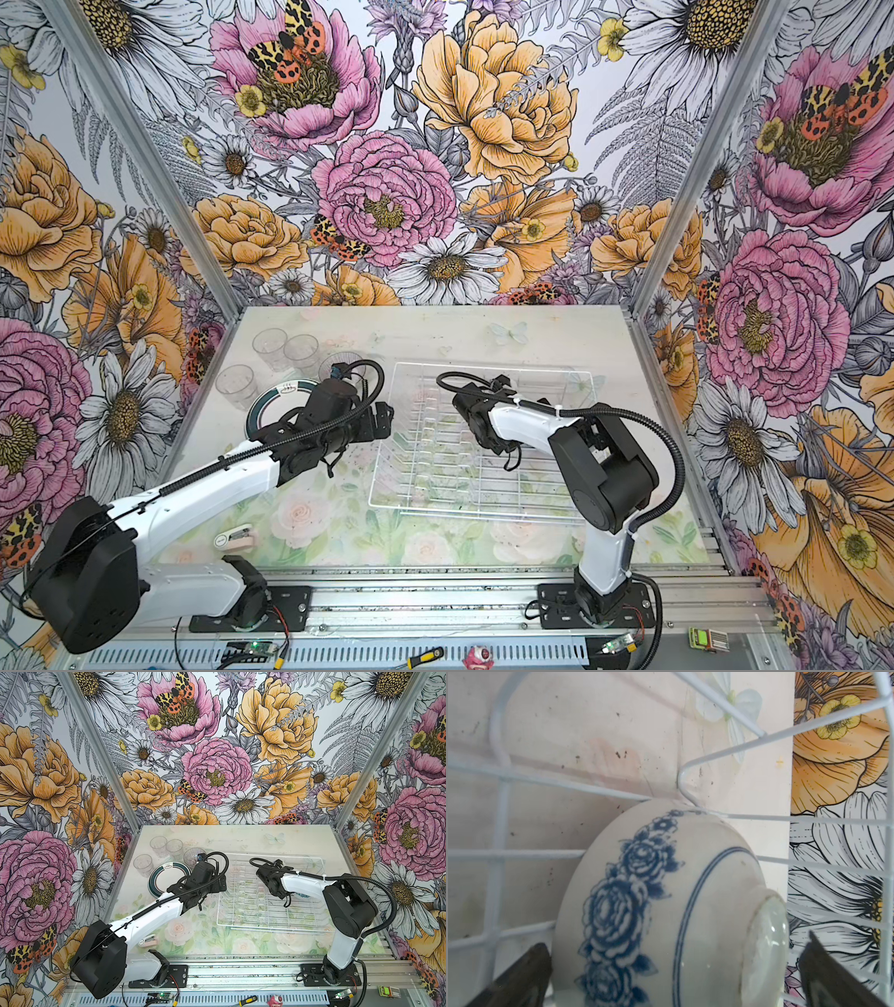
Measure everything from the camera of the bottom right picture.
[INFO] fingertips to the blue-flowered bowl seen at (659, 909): 2.5 cm
